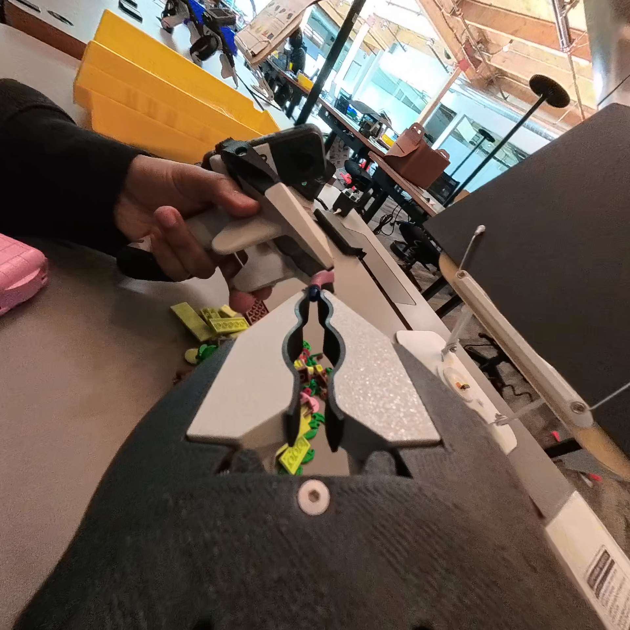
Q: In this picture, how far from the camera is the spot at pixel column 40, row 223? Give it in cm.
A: The depth is 21.0 cm.
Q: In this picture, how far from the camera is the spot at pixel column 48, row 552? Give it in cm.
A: The depth is 12.7 cm.
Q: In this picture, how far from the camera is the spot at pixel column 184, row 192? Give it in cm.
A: The depth is 19.3 cm.
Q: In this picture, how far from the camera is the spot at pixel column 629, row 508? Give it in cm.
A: The depth is 221.1 cm.
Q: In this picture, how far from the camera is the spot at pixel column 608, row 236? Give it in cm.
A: The depth is 30.5 cm.
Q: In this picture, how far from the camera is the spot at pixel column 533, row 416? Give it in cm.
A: The depth is 237.2 cm.
